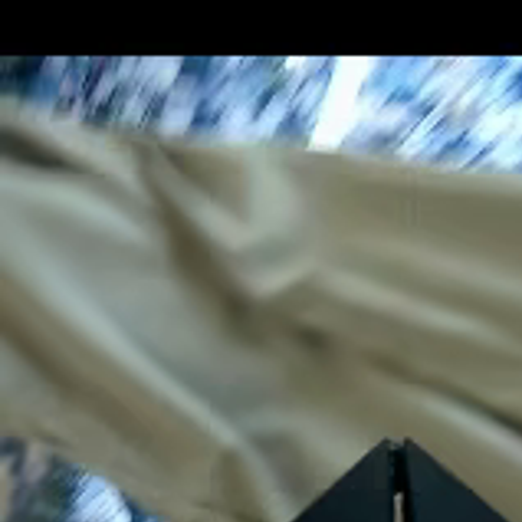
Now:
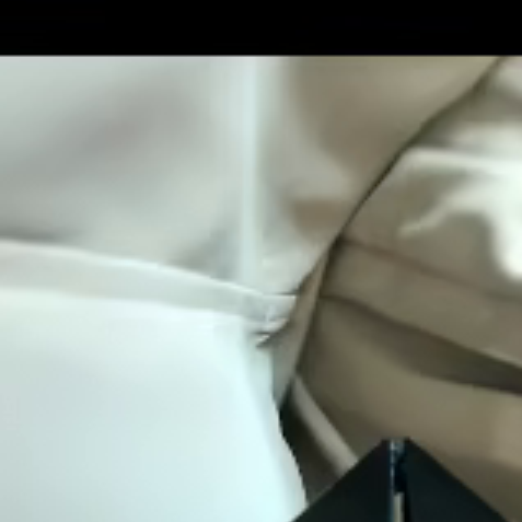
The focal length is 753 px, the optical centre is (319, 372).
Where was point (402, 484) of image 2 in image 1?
on the gripper
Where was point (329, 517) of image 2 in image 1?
on the gripper
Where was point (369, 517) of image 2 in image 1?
on the gripper
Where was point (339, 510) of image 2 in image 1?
on the gripper
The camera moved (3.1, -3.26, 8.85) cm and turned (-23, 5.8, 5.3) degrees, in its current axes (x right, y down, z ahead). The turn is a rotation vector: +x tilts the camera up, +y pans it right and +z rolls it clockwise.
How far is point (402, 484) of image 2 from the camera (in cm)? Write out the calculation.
Match in image 1: it moves with the camera, so can't triangulate
Depth by eye: about 14.3 cm
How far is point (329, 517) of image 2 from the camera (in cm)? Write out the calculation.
Match in image 1: it moves with the camera, so can't triangulate
Depth by eye: about 12.5 cm
